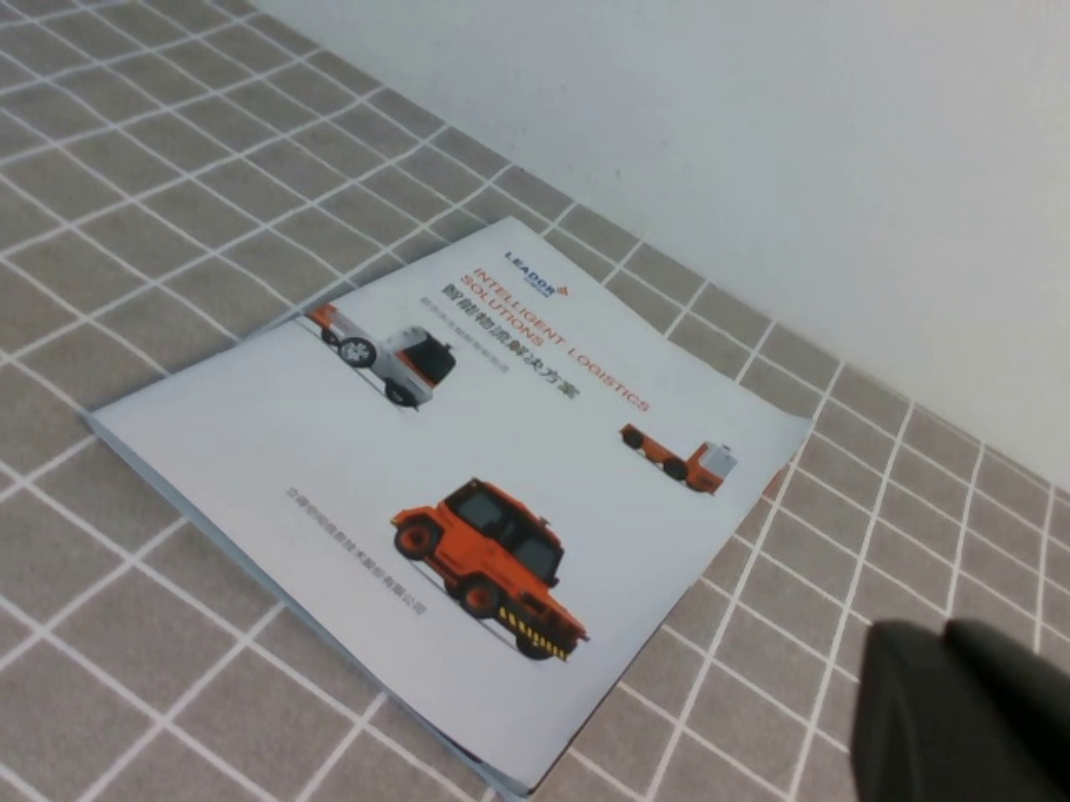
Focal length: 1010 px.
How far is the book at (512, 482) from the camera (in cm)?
44.0
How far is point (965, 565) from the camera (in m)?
0.523
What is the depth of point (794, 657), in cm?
43.2
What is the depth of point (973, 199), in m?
0.528
